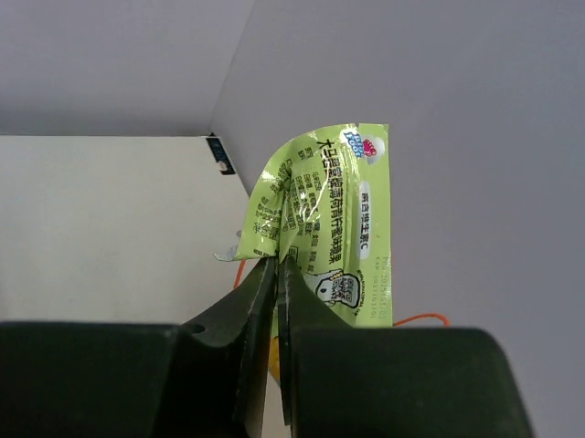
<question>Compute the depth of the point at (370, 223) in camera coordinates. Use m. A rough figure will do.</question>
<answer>0.14</answer>
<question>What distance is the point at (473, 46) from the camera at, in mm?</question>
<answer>391</answer>
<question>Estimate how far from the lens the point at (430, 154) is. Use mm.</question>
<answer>441</answer>
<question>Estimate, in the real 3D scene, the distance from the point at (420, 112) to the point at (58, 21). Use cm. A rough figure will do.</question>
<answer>55</answer>
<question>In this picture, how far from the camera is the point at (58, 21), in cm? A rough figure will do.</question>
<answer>53</answer>
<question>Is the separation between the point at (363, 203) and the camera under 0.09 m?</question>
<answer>No</answer>
